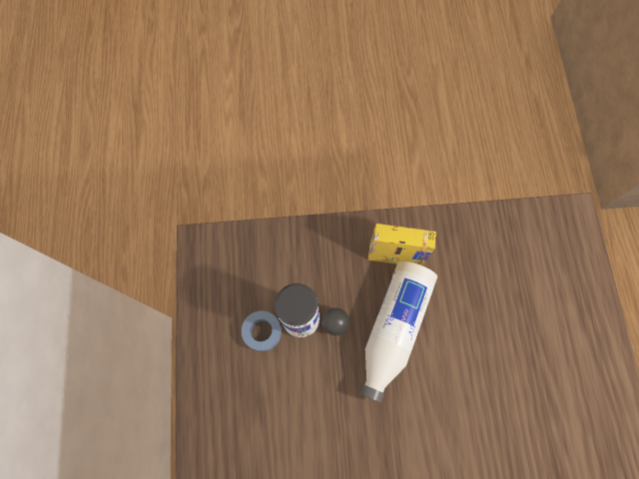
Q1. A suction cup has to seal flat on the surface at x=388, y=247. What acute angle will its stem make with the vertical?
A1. Approx. 90°

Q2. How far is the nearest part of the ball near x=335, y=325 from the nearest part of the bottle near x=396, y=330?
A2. Approx. 3.3 cm

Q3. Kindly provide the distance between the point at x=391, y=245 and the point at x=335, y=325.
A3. Approx. 13.5 cm

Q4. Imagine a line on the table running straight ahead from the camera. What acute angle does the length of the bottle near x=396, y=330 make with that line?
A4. Approx. 25°

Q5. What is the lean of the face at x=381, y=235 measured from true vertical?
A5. Approx. 89°

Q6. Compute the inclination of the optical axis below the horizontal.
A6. Approx. 73°

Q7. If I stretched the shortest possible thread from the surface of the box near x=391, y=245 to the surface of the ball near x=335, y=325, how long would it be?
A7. Approx. 8.9 cm

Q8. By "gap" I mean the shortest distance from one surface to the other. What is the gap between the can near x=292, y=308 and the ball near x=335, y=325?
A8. Approx. 0.4 cm

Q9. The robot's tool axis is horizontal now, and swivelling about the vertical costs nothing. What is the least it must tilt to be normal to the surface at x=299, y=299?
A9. Approx. 90°

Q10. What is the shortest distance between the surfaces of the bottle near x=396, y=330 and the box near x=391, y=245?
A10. Approx. 0.7 cm

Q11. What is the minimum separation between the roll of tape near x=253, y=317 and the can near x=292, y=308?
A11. Approx. 0.5 cm

